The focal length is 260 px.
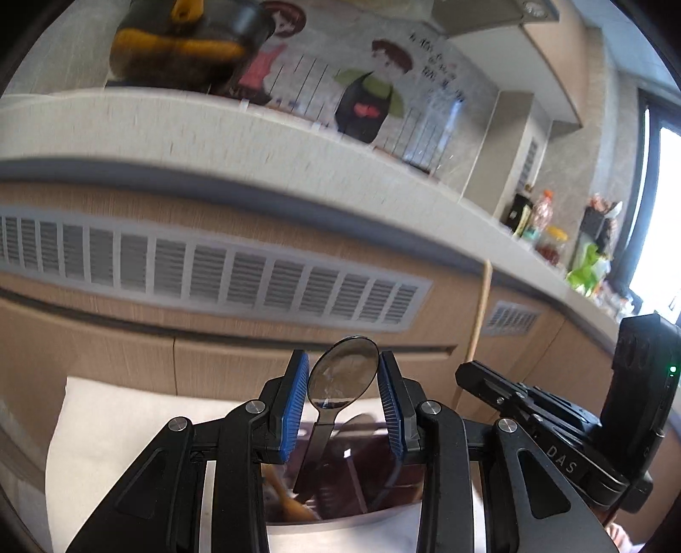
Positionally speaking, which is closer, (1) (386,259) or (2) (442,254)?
(1) (386,259)

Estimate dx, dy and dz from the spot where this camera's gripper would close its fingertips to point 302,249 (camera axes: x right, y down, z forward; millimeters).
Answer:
(-36, -70, 107)

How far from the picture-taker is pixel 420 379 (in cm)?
43.9

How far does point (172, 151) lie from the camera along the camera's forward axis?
0.443 feet

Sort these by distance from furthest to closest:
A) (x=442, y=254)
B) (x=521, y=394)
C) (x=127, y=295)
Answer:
(x=442, y=254) > (x=127, y=295) > (x=521, y=394)

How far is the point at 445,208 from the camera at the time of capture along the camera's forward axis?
0.794ft

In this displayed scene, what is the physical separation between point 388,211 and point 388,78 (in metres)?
0.741

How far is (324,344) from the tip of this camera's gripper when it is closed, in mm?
185

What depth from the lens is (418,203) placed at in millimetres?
228

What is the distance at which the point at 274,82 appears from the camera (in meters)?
0.549

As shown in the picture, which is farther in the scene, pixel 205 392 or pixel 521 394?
pixel 205 392

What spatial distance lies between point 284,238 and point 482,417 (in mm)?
862

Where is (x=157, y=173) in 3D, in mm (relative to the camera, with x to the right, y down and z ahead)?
(-146, -90, 155)

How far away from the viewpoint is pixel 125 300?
0.623 ft

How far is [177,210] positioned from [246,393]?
0.788ft

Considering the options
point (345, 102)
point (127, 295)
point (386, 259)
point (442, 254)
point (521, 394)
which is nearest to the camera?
point (521, 394)

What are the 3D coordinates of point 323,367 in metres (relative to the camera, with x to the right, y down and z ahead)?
(-0.009, 0.039, 0.123)

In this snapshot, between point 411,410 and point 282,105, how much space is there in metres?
0.782

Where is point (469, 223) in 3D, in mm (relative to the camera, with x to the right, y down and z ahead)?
(144, -72, 264)

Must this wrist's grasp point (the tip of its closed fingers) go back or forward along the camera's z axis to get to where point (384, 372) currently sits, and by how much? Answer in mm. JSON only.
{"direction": "back", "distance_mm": 24}

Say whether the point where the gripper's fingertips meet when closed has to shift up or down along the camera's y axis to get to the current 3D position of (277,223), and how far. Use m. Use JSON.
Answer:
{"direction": "up", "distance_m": 0.090}

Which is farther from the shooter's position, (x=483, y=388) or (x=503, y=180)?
(x=503, y=180)

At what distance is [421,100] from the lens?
0.705 meters

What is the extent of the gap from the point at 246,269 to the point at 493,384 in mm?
218

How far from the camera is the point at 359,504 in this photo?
0.160 meters

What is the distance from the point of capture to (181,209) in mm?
178

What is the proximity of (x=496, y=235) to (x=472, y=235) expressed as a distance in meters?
0.051
